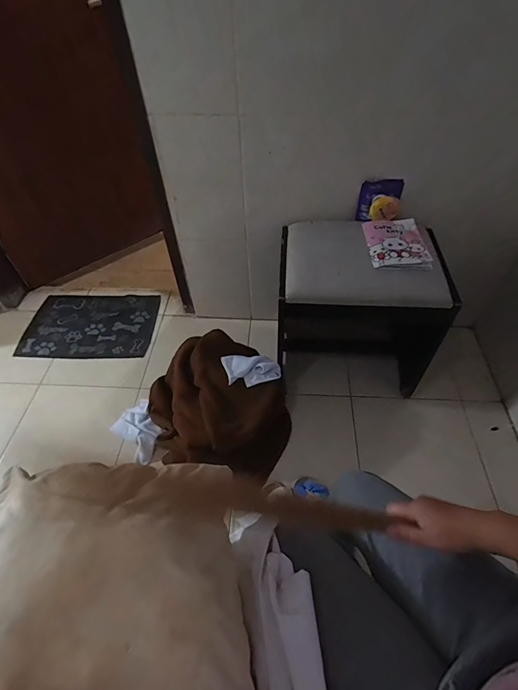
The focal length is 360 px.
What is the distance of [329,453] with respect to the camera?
3.844 feet

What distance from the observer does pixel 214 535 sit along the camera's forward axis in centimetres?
48.9

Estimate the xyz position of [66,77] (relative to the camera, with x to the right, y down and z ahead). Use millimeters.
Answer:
(-698, -969, 1288)

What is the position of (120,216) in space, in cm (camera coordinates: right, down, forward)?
(-66.3, -61.5, 170.3)

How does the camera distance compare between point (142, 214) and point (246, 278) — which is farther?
point (142, 214)

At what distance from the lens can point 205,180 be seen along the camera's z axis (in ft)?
3.558

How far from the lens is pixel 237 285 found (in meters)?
1.387

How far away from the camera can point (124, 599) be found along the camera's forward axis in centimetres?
37.7

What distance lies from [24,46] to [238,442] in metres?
1.520

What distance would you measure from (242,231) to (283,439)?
27.80 inches

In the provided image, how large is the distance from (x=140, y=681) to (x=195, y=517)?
17.2 centimetres

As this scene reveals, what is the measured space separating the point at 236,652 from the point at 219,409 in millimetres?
705

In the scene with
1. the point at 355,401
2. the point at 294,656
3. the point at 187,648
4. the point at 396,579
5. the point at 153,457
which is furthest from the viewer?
the point at 355,401

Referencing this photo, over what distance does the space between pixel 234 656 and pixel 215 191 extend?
3.586 feet

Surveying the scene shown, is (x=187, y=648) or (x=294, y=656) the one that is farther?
(x=294, y=656)

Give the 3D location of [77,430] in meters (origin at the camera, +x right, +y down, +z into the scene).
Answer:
(-0.628, 0.296, 1.233)

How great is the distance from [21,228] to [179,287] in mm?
737

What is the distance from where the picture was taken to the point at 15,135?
1358 millimetres

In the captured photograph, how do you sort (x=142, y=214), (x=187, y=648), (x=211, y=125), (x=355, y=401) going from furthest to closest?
(x=142, y=214) → (x=355, y=401) → (x=211, y=125) → (x=187, y=648)

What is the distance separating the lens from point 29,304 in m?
1.626

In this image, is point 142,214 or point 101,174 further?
point 142,214

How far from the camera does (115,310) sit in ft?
5.174

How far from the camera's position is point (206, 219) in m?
1.190
